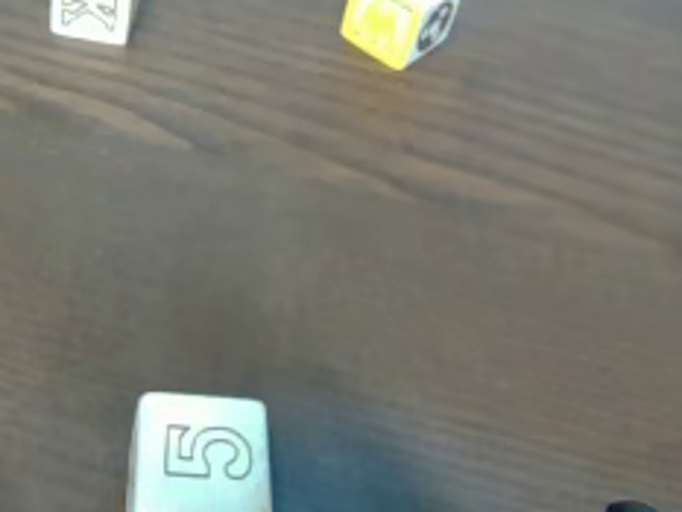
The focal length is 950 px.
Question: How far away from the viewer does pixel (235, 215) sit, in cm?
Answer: 29.9

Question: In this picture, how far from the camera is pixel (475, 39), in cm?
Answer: 39.2

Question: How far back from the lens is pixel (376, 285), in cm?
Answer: 29.5

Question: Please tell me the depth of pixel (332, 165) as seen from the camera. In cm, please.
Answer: 32.5

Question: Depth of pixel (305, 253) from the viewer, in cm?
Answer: 29.6

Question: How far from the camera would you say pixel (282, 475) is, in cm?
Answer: 24.6

